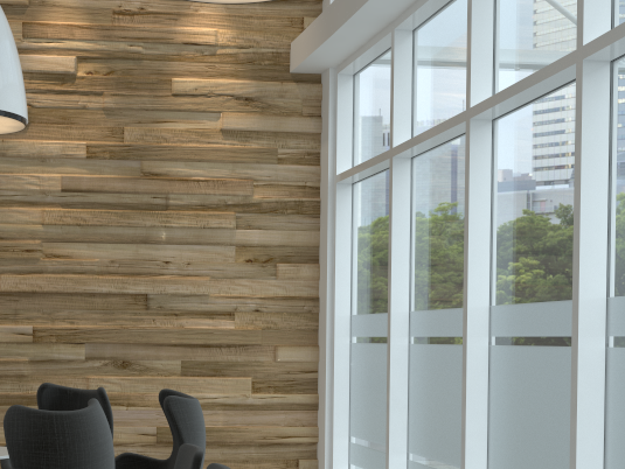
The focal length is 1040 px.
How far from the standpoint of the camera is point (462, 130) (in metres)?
7.96

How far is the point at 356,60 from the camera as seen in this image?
10.2 metres

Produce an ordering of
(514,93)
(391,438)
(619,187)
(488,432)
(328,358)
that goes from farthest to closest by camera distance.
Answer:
1. (328,358)
2. (391,438)
3. (488,432)
4. (514,93)
5. (619,187)

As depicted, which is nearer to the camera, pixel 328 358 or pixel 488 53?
pixel 488 53

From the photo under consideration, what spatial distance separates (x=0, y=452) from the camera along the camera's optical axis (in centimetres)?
727

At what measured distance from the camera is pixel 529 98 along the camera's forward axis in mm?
6961

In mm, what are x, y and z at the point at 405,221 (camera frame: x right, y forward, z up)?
(799, 9066, 107)

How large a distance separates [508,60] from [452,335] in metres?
2.09

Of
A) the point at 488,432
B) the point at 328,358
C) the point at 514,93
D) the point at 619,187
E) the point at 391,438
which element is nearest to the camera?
the point at 619,187

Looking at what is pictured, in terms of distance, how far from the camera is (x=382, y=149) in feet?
32.2

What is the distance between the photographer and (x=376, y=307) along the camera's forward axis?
9.77 meters

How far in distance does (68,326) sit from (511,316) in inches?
194

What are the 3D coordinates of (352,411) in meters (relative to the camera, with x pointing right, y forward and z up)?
(0.40, 10.29, -1.77)

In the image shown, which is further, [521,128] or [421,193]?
[421,193]

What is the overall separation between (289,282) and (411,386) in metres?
2.30

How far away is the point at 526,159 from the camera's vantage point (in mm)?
7044

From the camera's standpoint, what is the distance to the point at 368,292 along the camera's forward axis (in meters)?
10.0

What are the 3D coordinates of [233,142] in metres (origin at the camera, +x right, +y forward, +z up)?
(-0.82, 10.73, 0.93)

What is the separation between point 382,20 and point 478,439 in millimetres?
3810

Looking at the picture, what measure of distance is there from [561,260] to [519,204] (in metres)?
0.73

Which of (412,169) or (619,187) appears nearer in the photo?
(619,187)

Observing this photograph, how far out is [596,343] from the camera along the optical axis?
5903 mm

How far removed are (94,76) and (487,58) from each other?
14.8 ft
